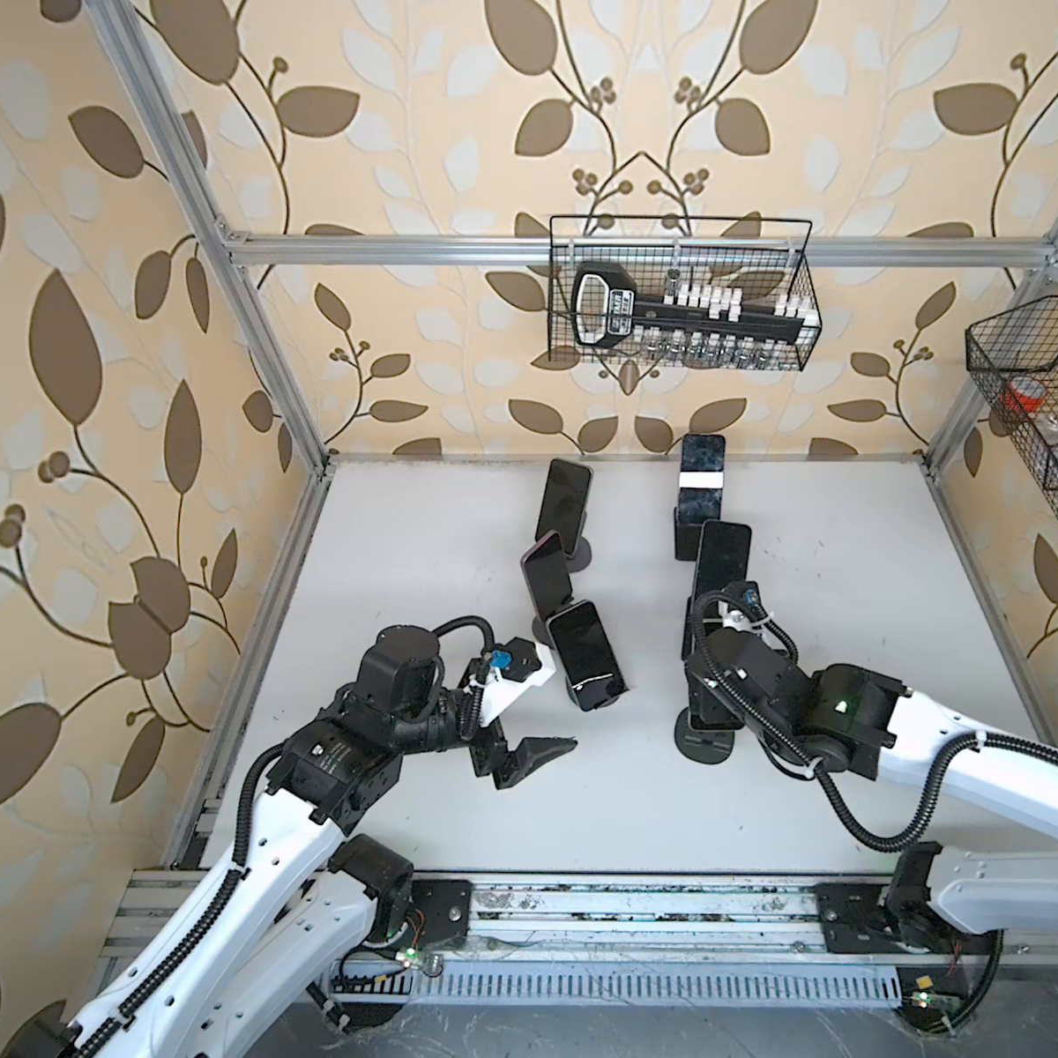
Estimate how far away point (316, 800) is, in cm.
50.2
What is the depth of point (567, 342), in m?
0.920
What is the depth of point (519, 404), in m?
1.184
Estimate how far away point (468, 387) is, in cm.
114.6
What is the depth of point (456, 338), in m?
1.070
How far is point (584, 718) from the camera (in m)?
0.910
